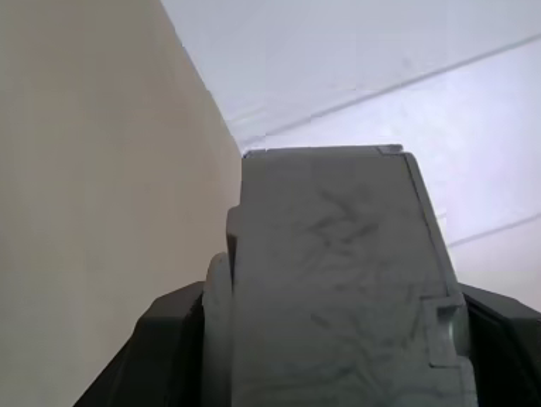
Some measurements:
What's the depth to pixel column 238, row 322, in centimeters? 7.1
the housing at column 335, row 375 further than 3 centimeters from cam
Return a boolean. True
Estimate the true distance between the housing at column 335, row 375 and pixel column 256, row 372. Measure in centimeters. 1.0
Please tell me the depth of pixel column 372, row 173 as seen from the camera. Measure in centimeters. 9.4
